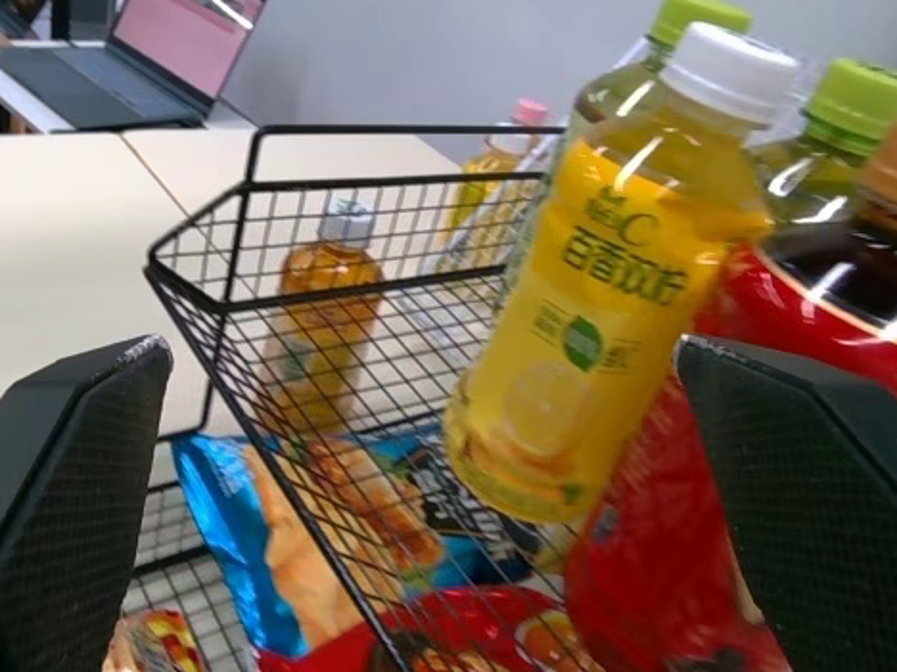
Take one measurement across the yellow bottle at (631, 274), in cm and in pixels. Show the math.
Physical size ≈ 4.9 cm
Edges: (538, 216), (692, 313)
Apparent size = √((692 - 538)² + (313 - 216)²) = 182 px
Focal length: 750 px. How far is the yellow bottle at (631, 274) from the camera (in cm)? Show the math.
Distance = focal length · physical size / apparent size = 750 · 4.9 / 182 = 20.2 cm
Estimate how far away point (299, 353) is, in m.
0.42
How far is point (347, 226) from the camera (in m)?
0.40
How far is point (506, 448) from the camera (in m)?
0.26
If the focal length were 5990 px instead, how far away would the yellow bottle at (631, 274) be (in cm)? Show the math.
Distance = focal length · physical size / apparent size = 5990 · 4.9 / 182 = 161.3 cm
